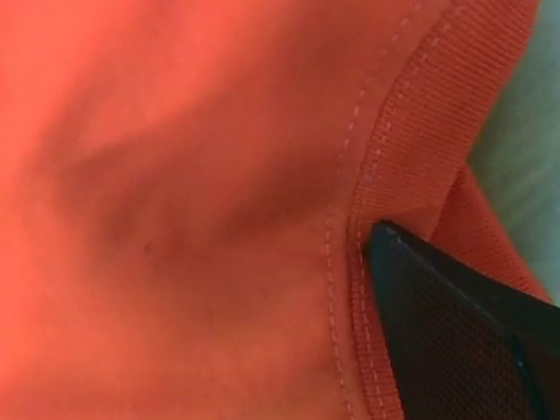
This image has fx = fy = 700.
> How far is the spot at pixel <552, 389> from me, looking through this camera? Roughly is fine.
0.08m.
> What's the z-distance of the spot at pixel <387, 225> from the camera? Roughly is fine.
0.15m.
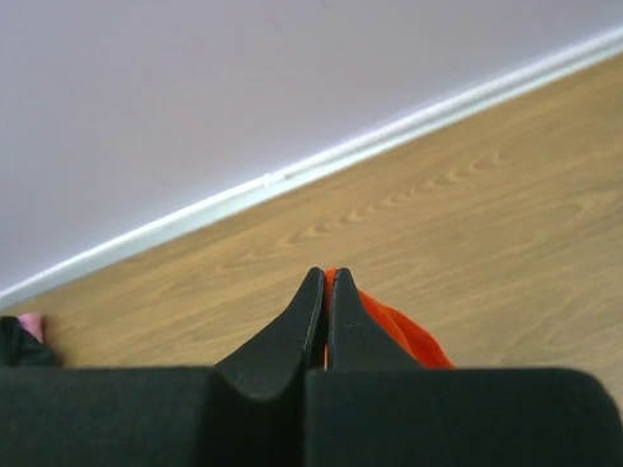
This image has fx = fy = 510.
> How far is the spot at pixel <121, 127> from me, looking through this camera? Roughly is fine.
0.53m.
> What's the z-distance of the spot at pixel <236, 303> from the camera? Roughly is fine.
0.57m.
